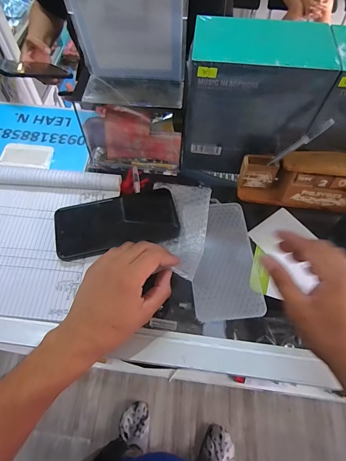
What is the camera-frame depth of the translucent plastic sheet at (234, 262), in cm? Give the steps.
Edges: (218, 202), (231, 320)
Physical size across the line of sight ≈ 16.8 cm
Size in pixels = √((231 − 218)² + (320 − 202)²) = 119 px
Focal length ≈ 300 px
Distance = focal length × physical size ÷ size in pixels = 300 × 16.8 ÷ 119 = 42.4 cm
